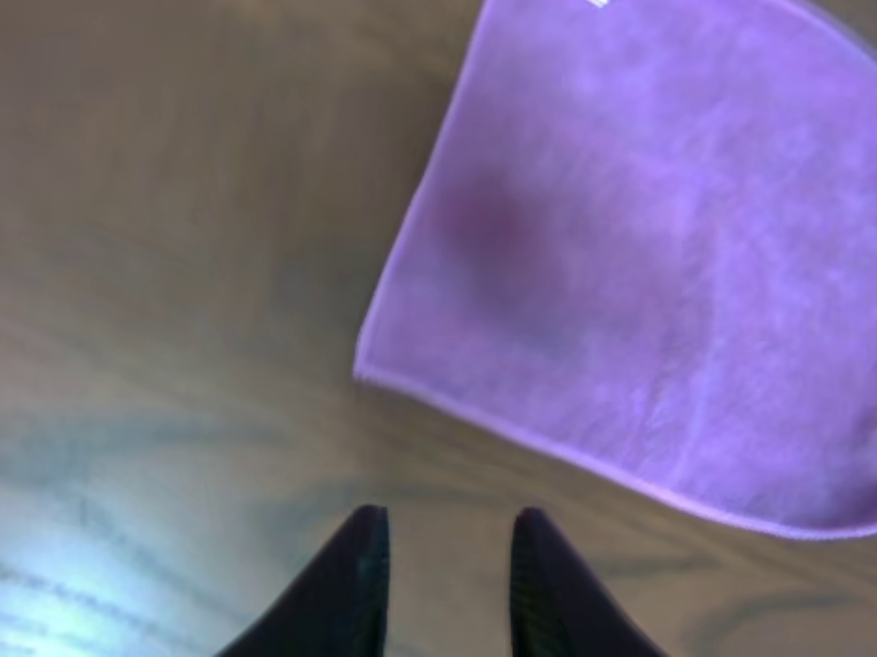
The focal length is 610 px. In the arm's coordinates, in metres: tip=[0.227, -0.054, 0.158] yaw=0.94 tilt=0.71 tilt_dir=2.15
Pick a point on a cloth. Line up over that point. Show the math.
Cloth: at (648, 297)
Going straight down, the gripper lands at: (326, 477)
Offset right in the image ≈ 0.157 m
Offset up in the image ≈ 0.087 m
Image right, in the arm's axes = (cos(yaw), sin(yaw)) = (cos(0.94), sin(0.94)) = (0.590, 0.808)
Image up, in the arm's axes = (-sin(yaw), cos(yaw)) = (-0.808, 0.590)
Move = offset right * image right + offset up * image up = 0.157 * (0.590, 0.808) + 0.087 * (-0.808, 0.590) = (0.022, 0.178) m
New position = tip + move = (0.227, -0.054) + (0.022, 0.178) = (0.249, 0.124) m
Distance to move = sqrt(0.022^2 + 0.178^2) = 0.179 m
Lined up before moving (within 0.02 m)? 0.179 >= 0.02, so no
